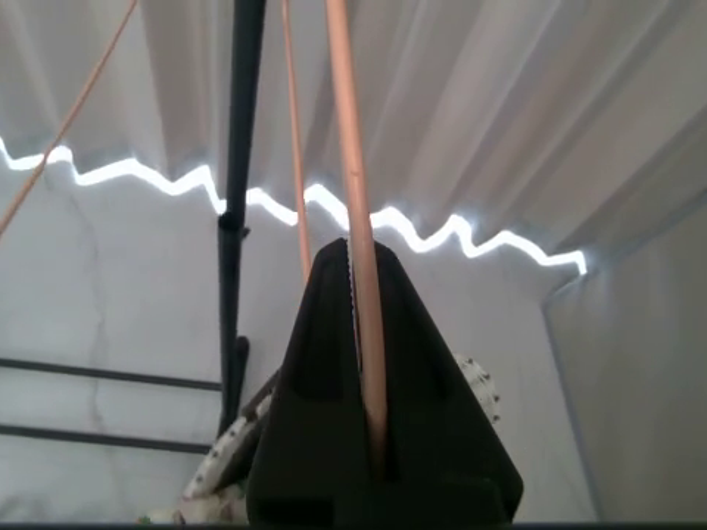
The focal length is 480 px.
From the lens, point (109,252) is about 119 centimetres away.
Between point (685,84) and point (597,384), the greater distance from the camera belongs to point (597,384).
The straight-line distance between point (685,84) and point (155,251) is 120 centimetres.
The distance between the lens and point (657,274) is 113 centimetres.
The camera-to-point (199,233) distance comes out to 126 centimetres.
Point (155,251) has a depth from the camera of 122 centimetres.
